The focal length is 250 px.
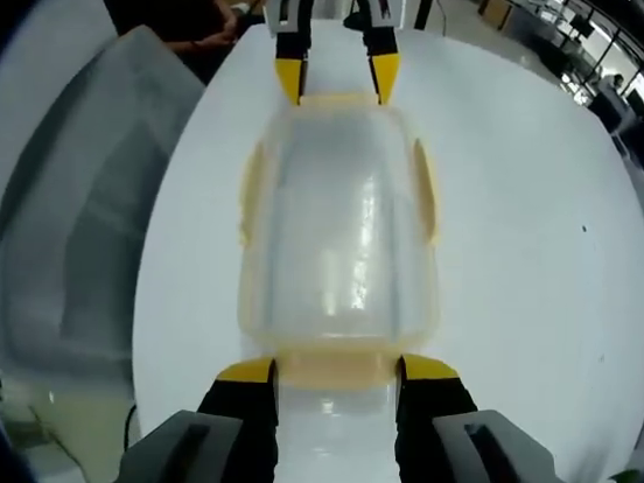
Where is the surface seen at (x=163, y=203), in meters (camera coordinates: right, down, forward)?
(-0.176, -0.042, 0.232)

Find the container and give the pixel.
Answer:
(336,233)

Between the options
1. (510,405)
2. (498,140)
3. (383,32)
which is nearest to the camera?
(383,32)

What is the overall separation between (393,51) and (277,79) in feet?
0.713

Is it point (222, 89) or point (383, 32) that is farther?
point (222, 89)

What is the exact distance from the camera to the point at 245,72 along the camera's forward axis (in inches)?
12.07

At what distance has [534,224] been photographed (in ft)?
0.717

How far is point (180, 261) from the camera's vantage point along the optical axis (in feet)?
0.695

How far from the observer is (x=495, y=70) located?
0.342m

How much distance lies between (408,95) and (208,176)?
0.279 m

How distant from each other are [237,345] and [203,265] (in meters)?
0.079

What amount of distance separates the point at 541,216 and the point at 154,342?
46.7 centimetres

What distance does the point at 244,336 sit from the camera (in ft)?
0.625

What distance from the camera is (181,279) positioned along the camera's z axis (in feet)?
0.678

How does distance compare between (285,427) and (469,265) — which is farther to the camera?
(469,265)

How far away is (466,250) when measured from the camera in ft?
0.687

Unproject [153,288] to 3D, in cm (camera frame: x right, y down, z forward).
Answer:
(-17.0, 4.7, 20.4)

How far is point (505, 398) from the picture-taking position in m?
0.158
